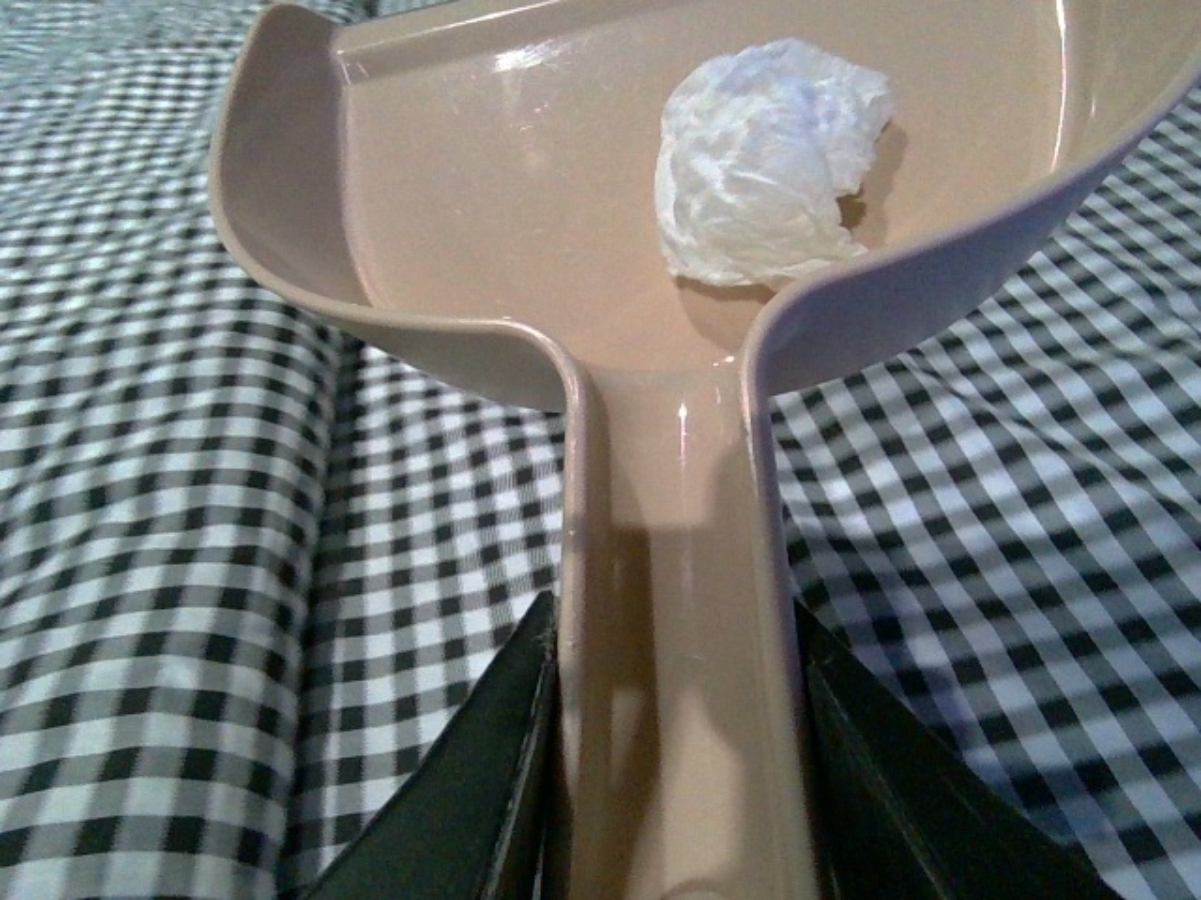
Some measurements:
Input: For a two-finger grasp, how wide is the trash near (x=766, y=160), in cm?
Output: 4 cm
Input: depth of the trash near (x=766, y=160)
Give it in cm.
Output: 15 cm
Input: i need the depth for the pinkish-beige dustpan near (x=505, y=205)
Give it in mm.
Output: 201 mm
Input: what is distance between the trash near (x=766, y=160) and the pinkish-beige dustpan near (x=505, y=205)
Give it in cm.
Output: 8 cm
